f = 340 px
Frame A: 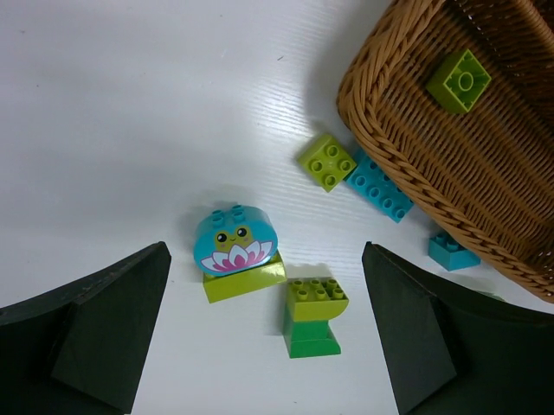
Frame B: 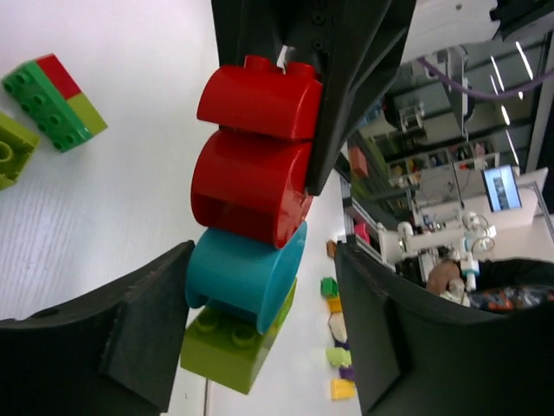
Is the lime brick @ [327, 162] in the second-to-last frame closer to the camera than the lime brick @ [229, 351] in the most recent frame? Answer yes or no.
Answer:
no
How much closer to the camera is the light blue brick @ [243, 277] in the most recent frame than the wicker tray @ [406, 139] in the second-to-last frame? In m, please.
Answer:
0.160 m
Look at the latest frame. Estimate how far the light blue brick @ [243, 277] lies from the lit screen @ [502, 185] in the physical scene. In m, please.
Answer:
approximately 3.261 m
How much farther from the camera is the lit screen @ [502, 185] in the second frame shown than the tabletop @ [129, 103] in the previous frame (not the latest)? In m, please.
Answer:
2.553 m
